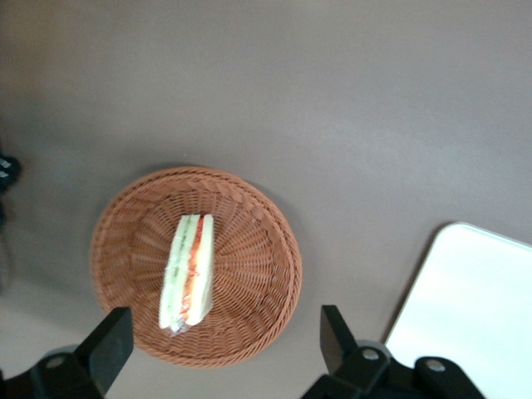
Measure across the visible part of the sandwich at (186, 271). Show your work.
Physical size ≈ 14.9 cm
Edges: (185, 330), (188, 216)
Size in pixels = √((188 − 185)² + (330 − 216)²) = 114 px
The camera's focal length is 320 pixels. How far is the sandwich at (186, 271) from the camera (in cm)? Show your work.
Depth = focal length × physical size ÷ size in pixels = 320 × 14.9 ÷ 114 = 41.8 cm
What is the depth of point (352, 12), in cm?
41.8
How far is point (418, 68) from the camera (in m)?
0.426
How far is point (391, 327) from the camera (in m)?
0.499
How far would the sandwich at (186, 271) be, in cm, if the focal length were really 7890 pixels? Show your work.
Depth = focal length × physical size ÷ size in pixels = 7890 × 14.9 ÷ 114 = 1031.2 cm
